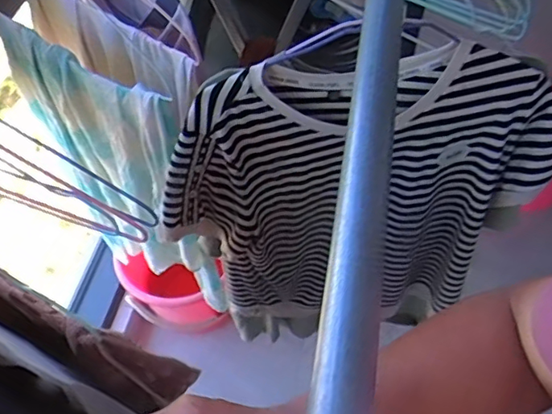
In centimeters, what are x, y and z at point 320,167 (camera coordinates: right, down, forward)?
(5.5, -5.0, 66.2)

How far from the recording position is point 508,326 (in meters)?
0.41

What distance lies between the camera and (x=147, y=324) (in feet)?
4.59

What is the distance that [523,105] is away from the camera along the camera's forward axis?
60.1 cm

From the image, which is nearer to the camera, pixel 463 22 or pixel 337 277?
pixel 337 277

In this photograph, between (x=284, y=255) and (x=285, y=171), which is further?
(x=284, y=255)

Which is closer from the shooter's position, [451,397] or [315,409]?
[315,409]

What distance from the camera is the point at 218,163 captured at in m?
0.65

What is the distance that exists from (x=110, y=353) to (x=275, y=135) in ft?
0.96

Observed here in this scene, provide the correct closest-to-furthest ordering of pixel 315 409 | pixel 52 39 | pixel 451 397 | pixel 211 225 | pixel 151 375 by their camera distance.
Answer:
pixel 315 409 → pixel 451 397 → pixel 151 375 → pixel 211 225 → pixel 52 39

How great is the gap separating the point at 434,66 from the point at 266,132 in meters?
0.19

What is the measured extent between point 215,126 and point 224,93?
43 millimetres

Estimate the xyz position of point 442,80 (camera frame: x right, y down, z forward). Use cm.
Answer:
(17.6, -13.4, 56.6)

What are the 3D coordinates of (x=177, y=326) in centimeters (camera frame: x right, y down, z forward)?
(-26.5, 32.1, 141.5)

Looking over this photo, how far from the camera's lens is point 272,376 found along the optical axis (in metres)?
1.52

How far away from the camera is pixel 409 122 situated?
1.975 ft

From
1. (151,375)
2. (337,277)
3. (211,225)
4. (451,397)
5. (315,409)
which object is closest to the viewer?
(315,409)

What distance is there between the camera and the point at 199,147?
2.018ft

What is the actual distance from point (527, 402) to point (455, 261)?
39.1 centimetres

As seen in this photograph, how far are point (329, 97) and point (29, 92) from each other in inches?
20.99

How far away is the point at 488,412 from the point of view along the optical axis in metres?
0.42

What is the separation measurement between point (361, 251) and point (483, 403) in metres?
0.24

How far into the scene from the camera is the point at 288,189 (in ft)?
2.26
